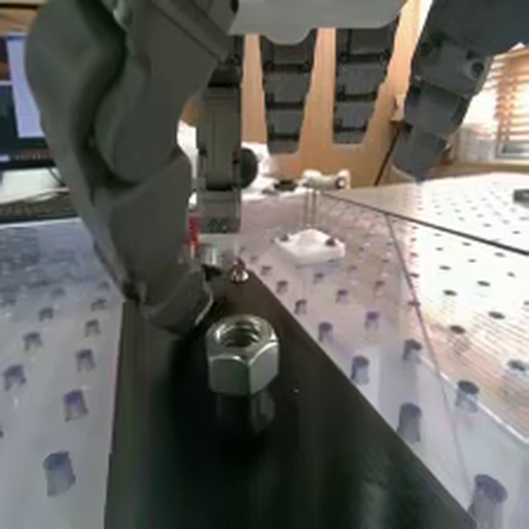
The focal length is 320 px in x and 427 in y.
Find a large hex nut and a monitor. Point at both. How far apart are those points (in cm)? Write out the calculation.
Large hex nut: at (244, 350), depth: about 7.9 cm
Monitor: at (22, 142), depth: about 87.5 cm
Difference across the image: about 71.4 cm
Depth difference = 87.5 - 7.9 = 79.6 cm
Straight-line distance = sqrt(difference across the image^2 + depth difference^2) = sqrt(71.4^2 + 79.6^2) = 106.9 cm
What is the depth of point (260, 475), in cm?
7.1
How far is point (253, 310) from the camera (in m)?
0.140
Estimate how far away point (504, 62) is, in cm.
240.1
